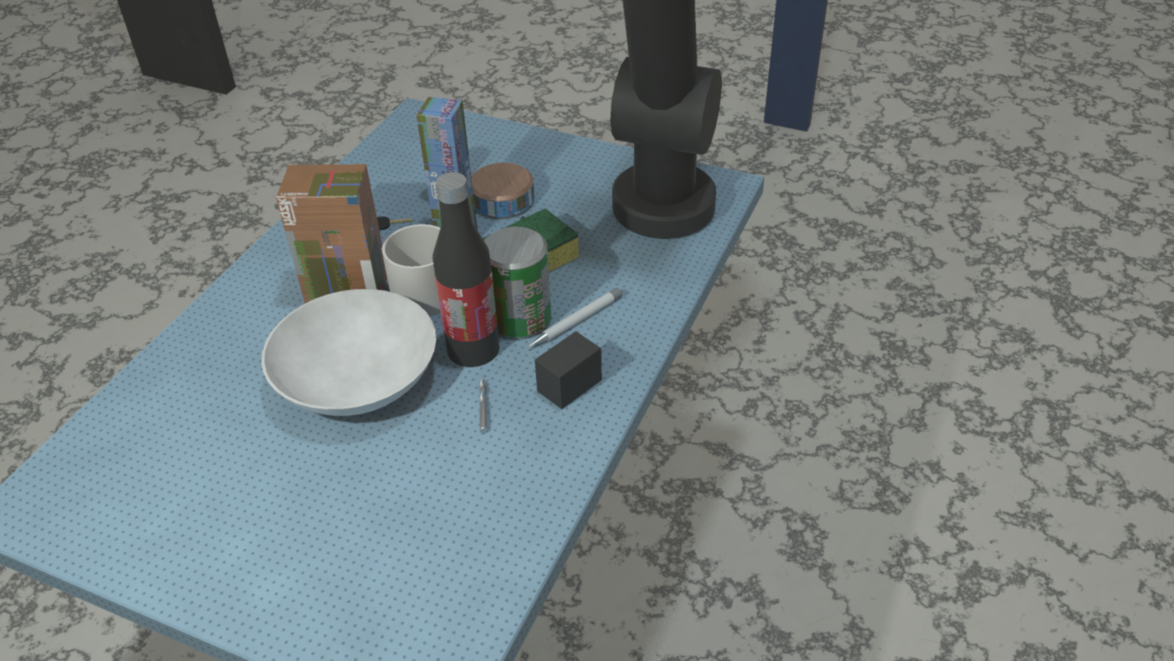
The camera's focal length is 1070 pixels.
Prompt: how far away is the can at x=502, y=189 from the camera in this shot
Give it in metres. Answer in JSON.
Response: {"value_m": 1.38}

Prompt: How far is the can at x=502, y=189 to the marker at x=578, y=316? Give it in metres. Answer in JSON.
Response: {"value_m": 0.24}

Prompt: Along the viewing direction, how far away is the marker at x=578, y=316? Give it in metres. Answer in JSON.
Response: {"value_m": 1.23}

